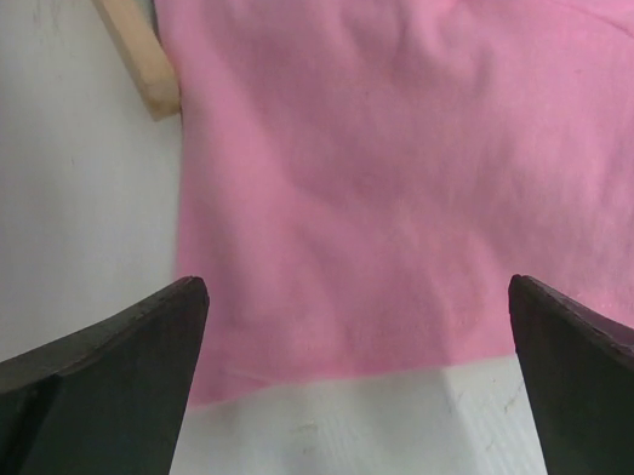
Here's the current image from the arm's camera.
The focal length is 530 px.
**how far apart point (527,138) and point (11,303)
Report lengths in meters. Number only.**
0.188

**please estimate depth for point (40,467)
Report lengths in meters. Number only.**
0.077

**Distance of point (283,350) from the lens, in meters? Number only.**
0.189

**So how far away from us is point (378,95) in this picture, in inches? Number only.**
7.7

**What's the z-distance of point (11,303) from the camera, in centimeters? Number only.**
18.7

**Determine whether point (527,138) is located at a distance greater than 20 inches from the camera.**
No.

